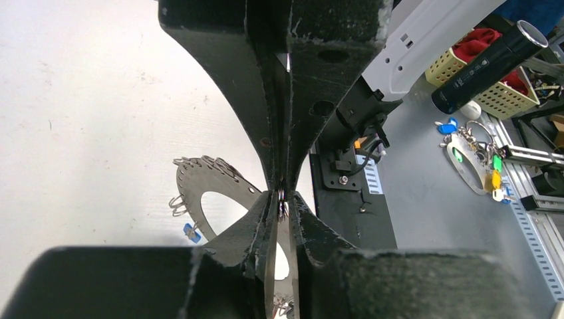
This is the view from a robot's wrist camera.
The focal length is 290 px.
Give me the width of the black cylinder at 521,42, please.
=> about 6.6 cm
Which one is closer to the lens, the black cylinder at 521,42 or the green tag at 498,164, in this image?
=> the black cylinder
